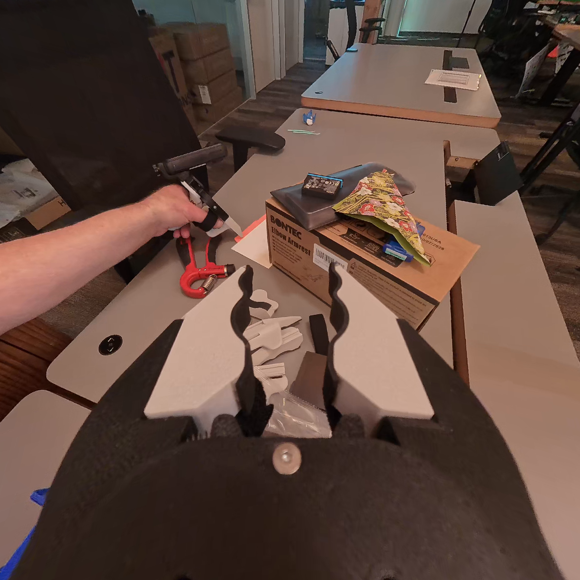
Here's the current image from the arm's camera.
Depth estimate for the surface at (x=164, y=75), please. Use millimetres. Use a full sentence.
In camera coordinates, the surface at (x=164, y=75) has a depth of 723 millimetres.
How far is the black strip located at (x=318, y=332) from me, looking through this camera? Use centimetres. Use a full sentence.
The black strip located at (x=318, y=332) is at a depth of 37.5 centimetres.
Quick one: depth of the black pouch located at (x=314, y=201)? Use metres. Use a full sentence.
Seen from the camera, the black pouch located at (x=314, y=201) lies at a depth of 0.351 metres.
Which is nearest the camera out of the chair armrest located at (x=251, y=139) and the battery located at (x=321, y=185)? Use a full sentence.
The nearer to the camera, of the chair armrest located at (x=251, y=139) and the battery located at (x=321, y=185), is the battery.
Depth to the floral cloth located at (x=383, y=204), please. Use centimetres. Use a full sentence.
The camera sees the floral cloth located at (x=383, y=204) at a depth of 32.1 centimetres.
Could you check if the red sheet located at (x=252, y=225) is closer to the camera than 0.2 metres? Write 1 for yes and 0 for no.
0
